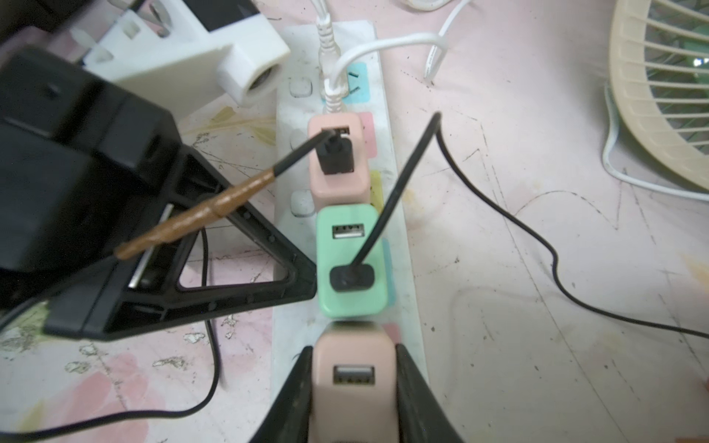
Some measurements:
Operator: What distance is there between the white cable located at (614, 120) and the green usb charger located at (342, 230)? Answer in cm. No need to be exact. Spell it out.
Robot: Twenty-four centimetres
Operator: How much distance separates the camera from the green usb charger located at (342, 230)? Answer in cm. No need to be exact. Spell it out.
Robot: Ten centimetres
